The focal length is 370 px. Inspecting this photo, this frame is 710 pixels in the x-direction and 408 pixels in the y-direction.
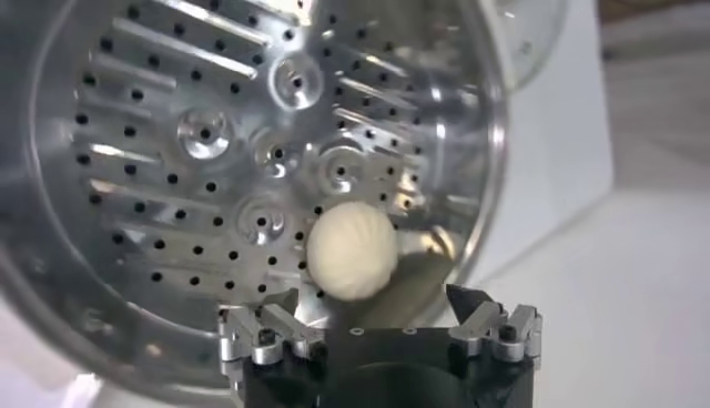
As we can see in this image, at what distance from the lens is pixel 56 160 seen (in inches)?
8.30

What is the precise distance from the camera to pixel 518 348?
0.487 ft

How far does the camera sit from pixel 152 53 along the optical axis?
0.221 metres

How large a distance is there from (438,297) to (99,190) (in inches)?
9.49

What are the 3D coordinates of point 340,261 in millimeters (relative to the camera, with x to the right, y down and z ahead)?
(-12, 35, 257)

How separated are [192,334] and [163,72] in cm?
17.7

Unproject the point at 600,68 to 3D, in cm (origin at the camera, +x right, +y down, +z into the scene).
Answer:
(40.3, -23.7, 60.0)

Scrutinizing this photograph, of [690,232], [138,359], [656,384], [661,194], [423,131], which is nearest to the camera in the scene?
[138,359]

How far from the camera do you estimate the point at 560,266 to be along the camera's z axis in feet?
1.884

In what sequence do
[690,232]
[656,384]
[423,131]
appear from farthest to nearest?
[690,232] → [656,384] → [423,131]

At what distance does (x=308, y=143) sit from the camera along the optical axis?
273mm

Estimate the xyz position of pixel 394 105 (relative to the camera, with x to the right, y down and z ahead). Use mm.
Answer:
(30, -85, 297)

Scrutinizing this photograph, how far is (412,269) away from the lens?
0.981 ft

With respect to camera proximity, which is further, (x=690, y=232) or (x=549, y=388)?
(x=690, y=232)

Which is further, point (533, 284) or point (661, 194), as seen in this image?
point (661, 194)

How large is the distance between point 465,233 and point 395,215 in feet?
0.203

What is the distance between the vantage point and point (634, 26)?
1.098 meters

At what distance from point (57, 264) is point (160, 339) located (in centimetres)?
7.6

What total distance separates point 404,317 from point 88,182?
0.755 ft

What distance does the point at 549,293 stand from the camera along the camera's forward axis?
0.536 meters

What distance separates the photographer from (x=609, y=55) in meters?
1.215

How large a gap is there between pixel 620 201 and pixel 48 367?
0.856 metres

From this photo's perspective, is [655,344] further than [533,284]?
No
